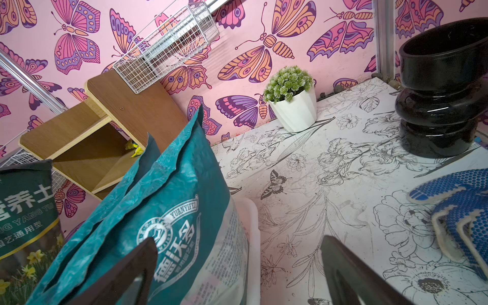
Q: in the gripper frame, how should the end effector translate to align with the black pot near (x=441, y=104)? Tell me briefly. Answer: 0.301 meters right and 0.030 meters up, roughly.
The black pot near (x=441, y=104): still ahead of the fingertips after they advance 0.5 meters in the direction they face? Answer: No
